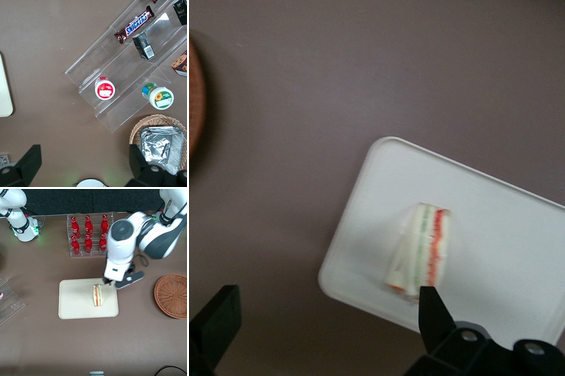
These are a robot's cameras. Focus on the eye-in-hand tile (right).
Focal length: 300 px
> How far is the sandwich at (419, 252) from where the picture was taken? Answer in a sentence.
The photo places the sandwich at (419, 252) at a depth of 46.7cm.
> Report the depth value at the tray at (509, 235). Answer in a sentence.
From the viewpoint of this photo, the tray at (509, 235) is 46.9cm away.
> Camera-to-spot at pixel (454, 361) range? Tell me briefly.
The scene depth at the spot at pixel (454, 361) is 9.0cm.
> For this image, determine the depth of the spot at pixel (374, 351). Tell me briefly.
The spot at pixel (374, 351) sits 48.5cm from the camera.
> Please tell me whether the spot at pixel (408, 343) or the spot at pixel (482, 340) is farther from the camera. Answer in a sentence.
Out of the spot at pixel (408, 343) and the spot at pixel (482, 340), the one further from the camera is the spot at pixel (408, 343).
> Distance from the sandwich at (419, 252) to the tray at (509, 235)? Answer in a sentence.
The real-world distance between the tray at (509, 235) and the sandwich at (419, 252) is approximately 13.7cm.
